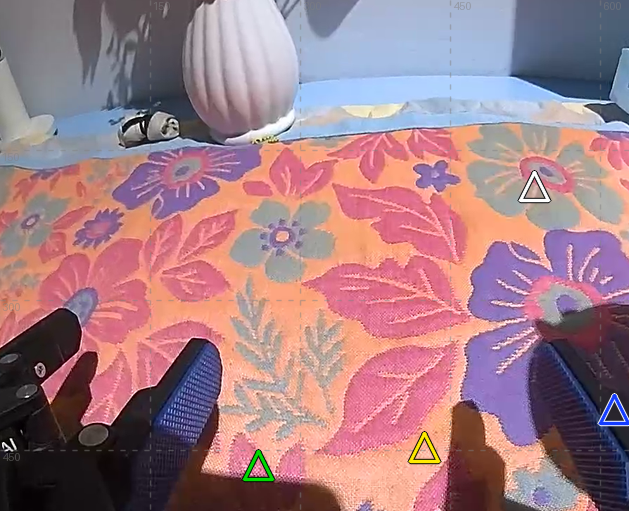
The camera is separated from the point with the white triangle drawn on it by 23.1 cm.
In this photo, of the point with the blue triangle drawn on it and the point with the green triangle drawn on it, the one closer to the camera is the point with the blue triangle drawn on it.
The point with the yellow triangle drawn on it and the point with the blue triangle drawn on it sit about 8.2 cm from each other.
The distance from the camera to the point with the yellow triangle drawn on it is 14.0 cm.
